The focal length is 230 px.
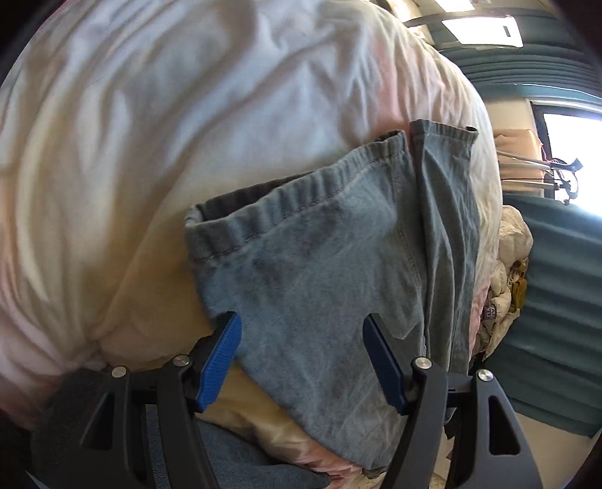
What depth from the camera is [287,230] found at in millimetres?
136

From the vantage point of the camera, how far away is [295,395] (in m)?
0.19

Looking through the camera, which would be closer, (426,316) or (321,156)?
(321,156)

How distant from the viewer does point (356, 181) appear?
6.05 inches

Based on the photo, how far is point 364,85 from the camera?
0.481 ft

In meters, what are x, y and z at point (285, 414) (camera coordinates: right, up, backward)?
(-0.015, -0.163, -0.199)

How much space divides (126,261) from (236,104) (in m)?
0.11

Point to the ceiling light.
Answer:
(485, 31)

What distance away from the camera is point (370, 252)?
0.621 feet

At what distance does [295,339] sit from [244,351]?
42 millimetres

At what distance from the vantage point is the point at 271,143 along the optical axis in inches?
4.99

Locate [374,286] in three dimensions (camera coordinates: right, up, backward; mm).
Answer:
(68, -27, -204)

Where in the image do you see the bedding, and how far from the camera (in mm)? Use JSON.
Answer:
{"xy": [150, 131], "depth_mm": 90}

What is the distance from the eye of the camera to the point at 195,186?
0.11m

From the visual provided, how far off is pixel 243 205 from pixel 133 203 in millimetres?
64

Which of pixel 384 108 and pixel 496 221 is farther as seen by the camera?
pixel 496 221

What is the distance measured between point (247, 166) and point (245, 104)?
0.04 m

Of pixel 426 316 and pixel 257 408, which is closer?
pixel 257 408

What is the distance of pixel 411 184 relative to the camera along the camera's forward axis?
0.20 m
